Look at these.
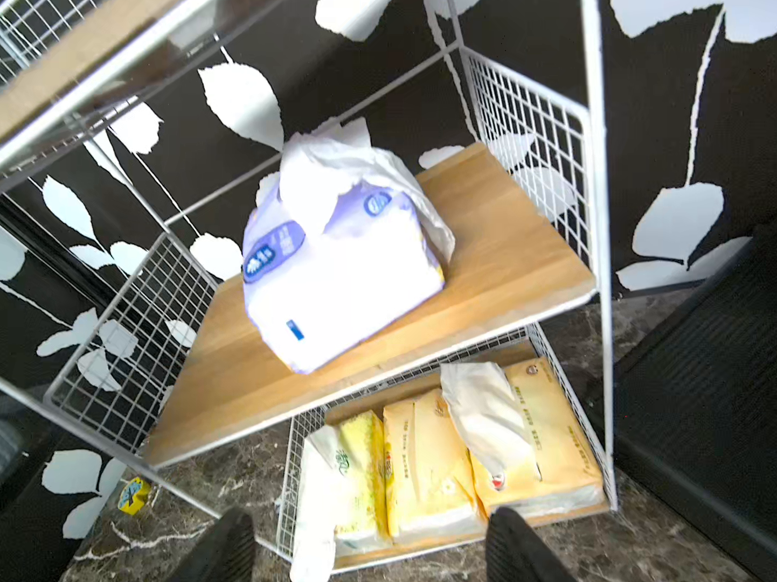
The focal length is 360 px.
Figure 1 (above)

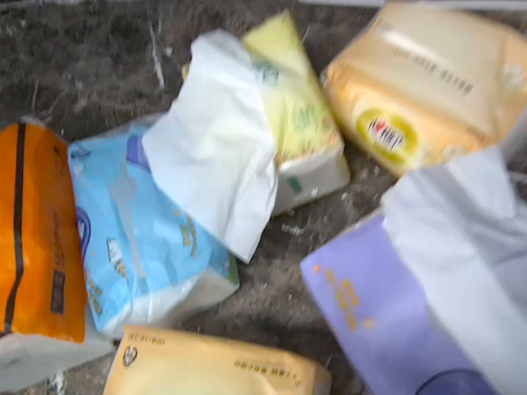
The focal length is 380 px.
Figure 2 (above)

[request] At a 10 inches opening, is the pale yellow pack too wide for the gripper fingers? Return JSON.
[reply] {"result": false}
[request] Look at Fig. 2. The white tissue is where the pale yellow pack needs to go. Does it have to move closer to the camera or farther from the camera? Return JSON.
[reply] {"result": "closer"}
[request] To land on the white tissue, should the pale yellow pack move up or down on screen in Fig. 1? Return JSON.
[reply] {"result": "up"}
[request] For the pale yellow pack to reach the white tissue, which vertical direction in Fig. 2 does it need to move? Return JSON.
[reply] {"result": "down"}
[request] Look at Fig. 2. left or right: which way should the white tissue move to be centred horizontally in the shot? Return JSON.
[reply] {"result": "left"}
